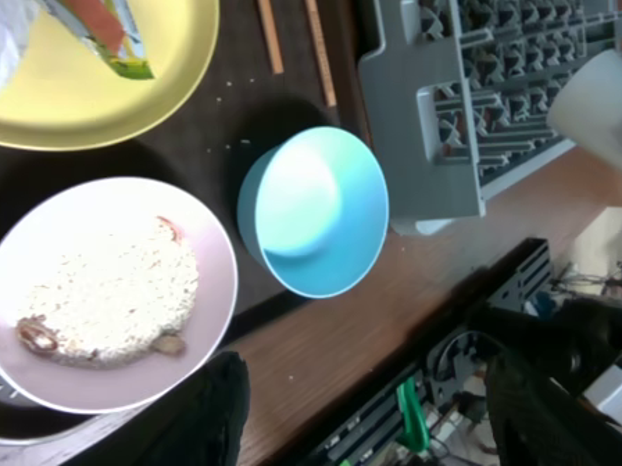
What is the yellow plate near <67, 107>'s position relative to the fingertips, in the tool frame? Answer in cm. Digits only. Use signs: + is right and up and forward.
(-16.0, 1.9, 17.1)
Left or right of the claw is the light blue bowl near <314, 208>?
left
Please report the distance between the lens and the white bowl near <110, 201>. Answer in cm. Digits only.
23.8
Checking alignment with the white bowl near <110, 201>: does the arm go left or right?
left
How far does the hand need to go straight ahead to be even with the light blue bowl near <314, 208>? Answer in cm. Digits only.
25.5
